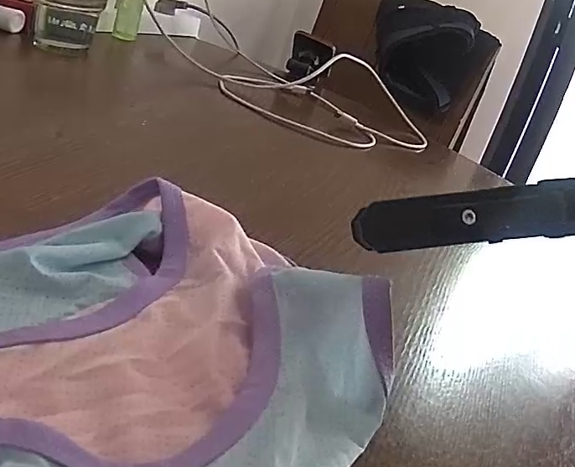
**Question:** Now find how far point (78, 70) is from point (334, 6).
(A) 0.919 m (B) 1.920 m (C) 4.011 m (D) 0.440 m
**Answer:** A

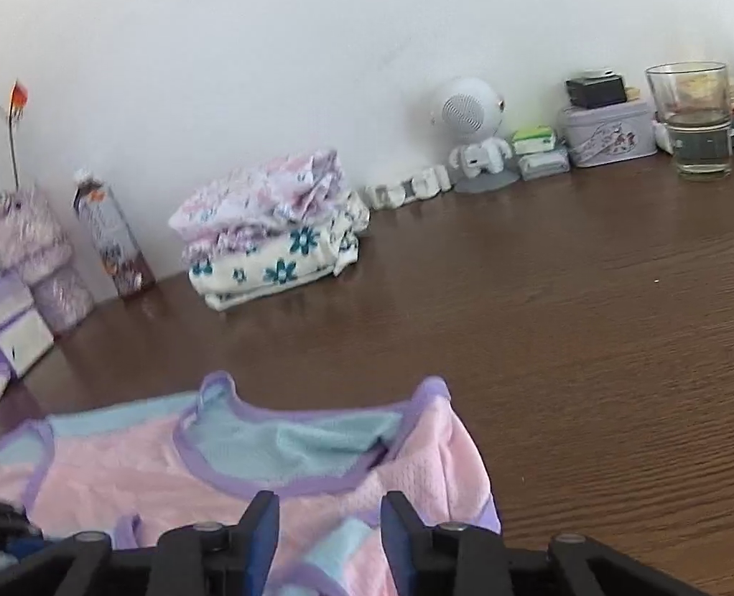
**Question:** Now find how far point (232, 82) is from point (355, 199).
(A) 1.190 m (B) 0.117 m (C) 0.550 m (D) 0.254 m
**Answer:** D

